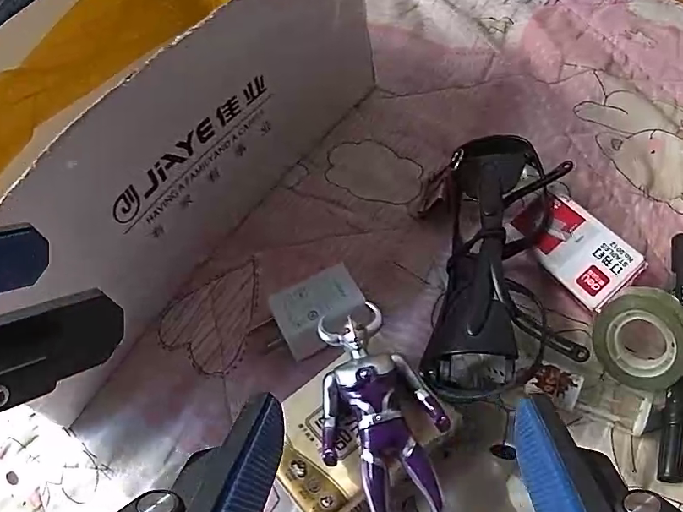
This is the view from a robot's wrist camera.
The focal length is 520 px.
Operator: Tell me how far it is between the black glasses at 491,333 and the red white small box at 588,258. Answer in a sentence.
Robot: Measured in 3D, the distance from the black glasses at 491,333 to the red white small box at 588,258 is 6.9cm.
